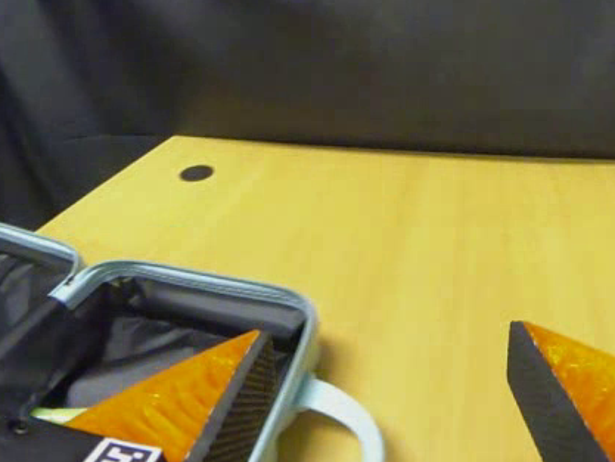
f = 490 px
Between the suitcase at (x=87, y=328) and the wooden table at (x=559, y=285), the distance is 0.470 m.
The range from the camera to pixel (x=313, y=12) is 0.631 m.
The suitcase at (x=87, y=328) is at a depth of 0.416 m.
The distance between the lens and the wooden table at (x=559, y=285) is 0.441 m.
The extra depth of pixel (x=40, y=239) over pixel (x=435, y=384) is 0.119 m.
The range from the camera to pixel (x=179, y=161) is 0.815 m.
